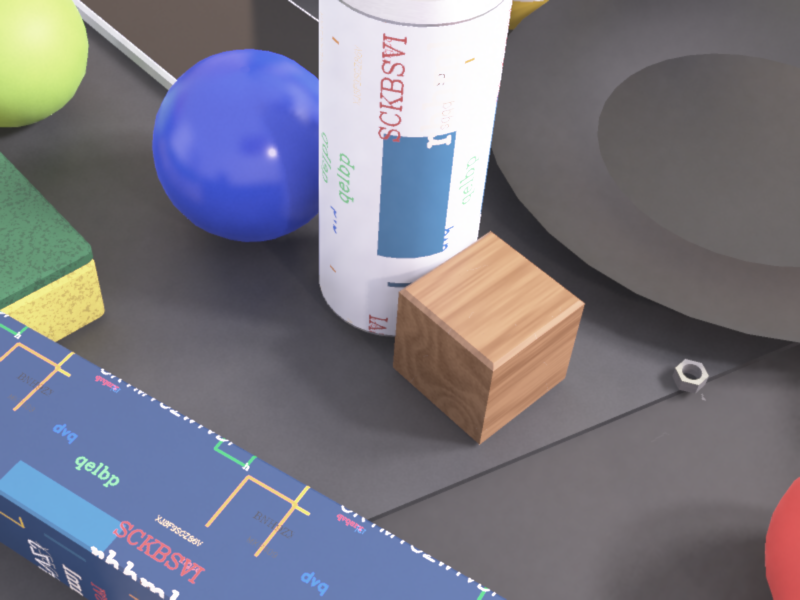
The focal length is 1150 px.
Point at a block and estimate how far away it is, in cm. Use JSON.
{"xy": [485, 335], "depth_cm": 34.2}
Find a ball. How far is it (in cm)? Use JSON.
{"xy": [241, 145], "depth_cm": 37.0}
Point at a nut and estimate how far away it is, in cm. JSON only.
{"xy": [693, 370], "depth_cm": 38.7}
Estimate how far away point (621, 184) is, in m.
0.444
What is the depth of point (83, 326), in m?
0.389
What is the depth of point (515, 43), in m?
0.479
